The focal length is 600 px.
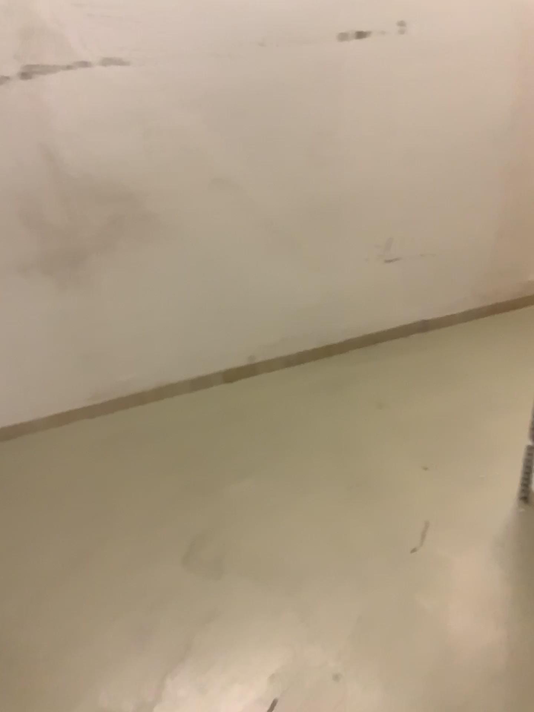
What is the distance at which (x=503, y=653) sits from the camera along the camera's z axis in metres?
1.49

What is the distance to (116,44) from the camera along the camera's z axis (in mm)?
2002

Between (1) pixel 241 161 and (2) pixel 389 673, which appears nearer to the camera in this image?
(2) pixel 389 673

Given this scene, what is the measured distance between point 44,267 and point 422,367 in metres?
1.64

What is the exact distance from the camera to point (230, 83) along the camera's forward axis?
2.18m

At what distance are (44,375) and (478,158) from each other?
2.09 meters

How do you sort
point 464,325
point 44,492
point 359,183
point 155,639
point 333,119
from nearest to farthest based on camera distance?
point 155,639
point 44,492
point 333,119
point 359,183
point 464,325

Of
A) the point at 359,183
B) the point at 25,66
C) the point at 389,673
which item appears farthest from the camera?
the point at 359,183

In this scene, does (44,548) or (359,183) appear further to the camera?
(359,183)

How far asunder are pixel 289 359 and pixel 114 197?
1.08 m

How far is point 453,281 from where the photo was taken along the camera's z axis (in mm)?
2947

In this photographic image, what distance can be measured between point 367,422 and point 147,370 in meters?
0.95

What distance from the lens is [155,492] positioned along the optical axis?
7.02ft

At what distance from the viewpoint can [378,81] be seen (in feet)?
7.79

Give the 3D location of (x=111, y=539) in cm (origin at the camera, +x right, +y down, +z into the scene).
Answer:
(-50, 62, 196)

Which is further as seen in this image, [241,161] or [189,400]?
[189,400]

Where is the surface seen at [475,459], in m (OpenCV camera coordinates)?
(0.74, 0.39, 2.12)

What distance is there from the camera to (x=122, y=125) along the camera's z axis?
2113 mm

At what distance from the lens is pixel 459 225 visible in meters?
2.81

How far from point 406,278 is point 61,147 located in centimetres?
161

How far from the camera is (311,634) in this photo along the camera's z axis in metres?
1.59

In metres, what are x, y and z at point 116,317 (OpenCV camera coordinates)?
(-0.60, -0.13, 2.42)

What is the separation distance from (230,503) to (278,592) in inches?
15.9
